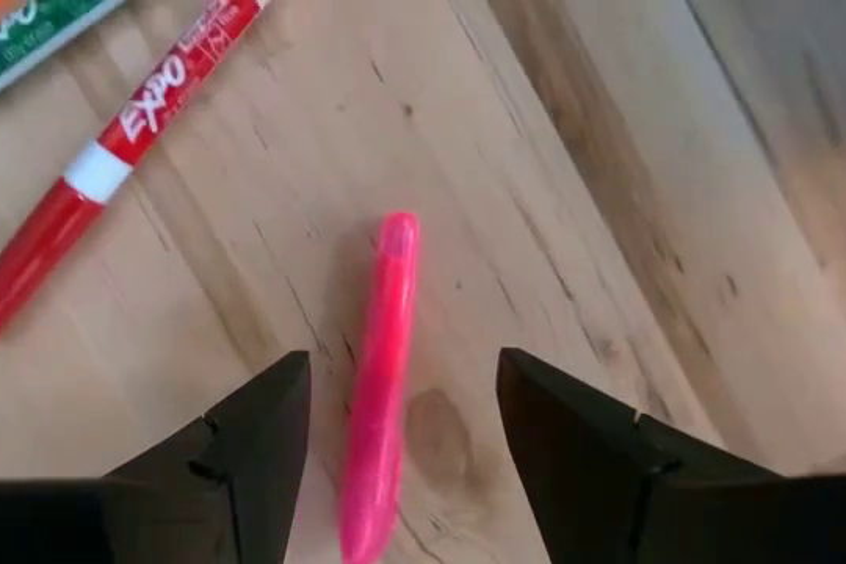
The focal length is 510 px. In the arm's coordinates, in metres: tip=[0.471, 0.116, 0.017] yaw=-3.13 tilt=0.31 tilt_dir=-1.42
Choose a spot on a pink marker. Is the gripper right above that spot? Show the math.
Pink marker: pixel (379, 376)
Spot straight below the gripper: (409, 351)
Error right in the image ≈ -0.007 m
Error up in the image ≈ -0.006 m
Image right, in the arm's axes = (cos(yaw), sin(yaw)) = (cos(-3.13), sin(-3.13)) = (-1.000, -0.012)
Image up, in the arm's axes = (-sin(yaw), cos(yaw)) = (0.012, -1.000)
Move = error right × image right + error up × image up = -0.007 × (-1.000, -0.012) + (-0.006) × (0.012, -1.000) = (0.007, 0.006) m
New position = tip + move = (0.471, 0.116) + (0.007, 0.006) = (0.478, 0.122) m
Length of the move = √(0.007² + 0.006²) = 0.009 m
Lined up (within 0.02 m)? 0.009 < 0.02, so yes
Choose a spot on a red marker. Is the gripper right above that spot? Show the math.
Red marker: pixel (88, 180)
Spot straight below the gripper: (409, 351)
Error right in the image ≈ -0.076 m
Error up in the image ≈ 0.041 m
Image right, in the arm's axes = (cos(yaw), sin(yaw)) = (cos(-3.13), sin(-3.13)) = (-1.000, -0.012)
Image up, in the arm's axes = (-sin(yaw), cos(yaw)) = (0.012, -1.000)
Move = error right × image right + error up × image up = -0.076 × (-1.000, -0.012) + 0.041 × (0.012, -1.000) = (0.076, -0.040) m
New position = tip + move = (0.471, 0.116) + (0.076, -0.040) = (0.547, 0.076) m
Length of the move = √(0.076² + (-0.040)²) = 0.086 m
Lined up (within 0.02 m)? 0.086 ≥ 0.02, so no
